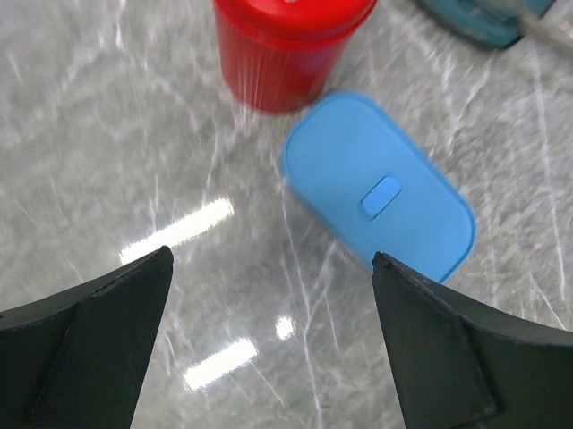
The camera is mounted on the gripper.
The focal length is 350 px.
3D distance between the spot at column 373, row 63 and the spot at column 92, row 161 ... 29.1 centimetres
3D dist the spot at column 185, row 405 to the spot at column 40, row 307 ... 29.0 centimetres
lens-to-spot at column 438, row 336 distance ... 8.6 centimetres
